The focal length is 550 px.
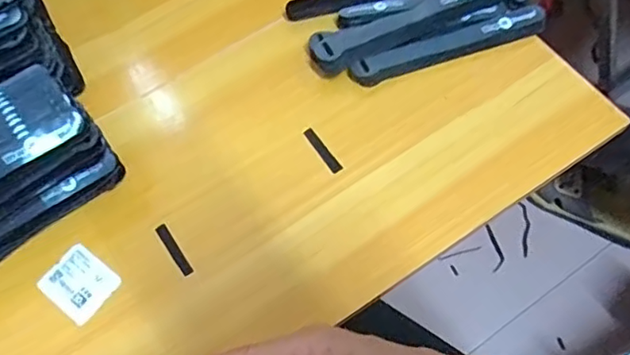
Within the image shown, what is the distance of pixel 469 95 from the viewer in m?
0.54

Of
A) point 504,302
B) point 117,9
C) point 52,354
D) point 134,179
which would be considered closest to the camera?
point 52,354

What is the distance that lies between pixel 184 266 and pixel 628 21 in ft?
3.67

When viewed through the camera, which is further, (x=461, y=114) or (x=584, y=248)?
(x=584, y=248)

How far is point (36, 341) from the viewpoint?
44.6cm

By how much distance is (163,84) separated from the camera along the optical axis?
0.57m

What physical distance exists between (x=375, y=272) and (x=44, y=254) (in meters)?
0.29

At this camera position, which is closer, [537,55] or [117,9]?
[537,55]

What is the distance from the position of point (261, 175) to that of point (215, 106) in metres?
0.09

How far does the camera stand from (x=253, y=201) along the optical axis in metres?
0.51

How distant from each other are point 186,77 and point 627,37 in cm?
102.8

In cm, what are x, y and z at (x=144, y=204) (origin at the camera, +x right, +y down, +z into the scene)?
(-15.5, 2.5, 50.2)

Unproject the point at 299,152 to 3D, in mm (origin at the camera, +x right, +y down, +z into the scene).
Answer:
(-15, -24, 523)

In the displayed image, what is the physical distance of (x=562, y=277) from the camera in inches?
37.53

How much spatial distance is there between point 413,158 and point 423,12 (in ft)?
0.48

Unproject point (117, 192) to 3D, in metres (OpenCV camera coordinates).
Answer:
(-0.182, 0.014, 0.506)

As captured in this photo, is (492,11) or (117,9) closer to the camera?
(492,11)

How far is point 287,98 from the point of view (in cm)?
54.9

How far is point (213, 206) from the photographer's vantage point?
50.6cm

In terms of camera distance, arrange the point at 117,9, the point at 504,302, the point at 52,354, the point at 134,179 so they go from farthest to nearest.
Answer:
the point at 504,302
the point at 117,9
the point at 134,179
the point at 52,354

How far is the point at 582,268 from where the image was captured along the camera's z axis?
95.3cm

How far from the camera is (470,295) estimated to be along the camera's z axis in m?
0.94

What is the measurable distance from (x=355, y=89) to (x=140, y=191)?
226 mm
